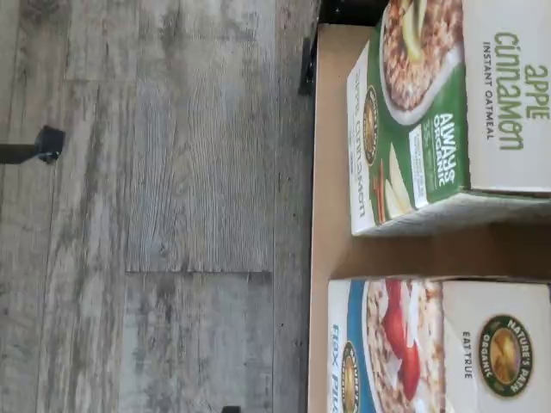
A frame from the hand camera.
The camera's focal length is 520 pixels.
Q: Range to the grey floor near [156, 207]? Tell me briefly.
A: Roughly 47.9 cm from the viewpoint.
Q: Range to point [88, 363]? Tell me briefly.
A: Roughly 45.9 cm from the viewpoint.
Q: Range to point [105, 352]? Tell me briefly.
A: Roughly 46.1 cm from the viewpoint.
Q: Range to point [148, 46]? Tell me briefly.
A: Roughly 50.0 cm from the viewpoint.
Q: Range to point [203, 271]? Tell me briefly.
A: Roughly 47.1 cm from the viewpoint.
Q: Range to point [125, 114]? Tell me briefly.
A: Roughly 49.0 cm from the viewpoint.
Q: What's the 3D distance point [203, 271] to the grey floor near [156, 207]? Tell me briefly.
A: Best guess: 7.4 cm.
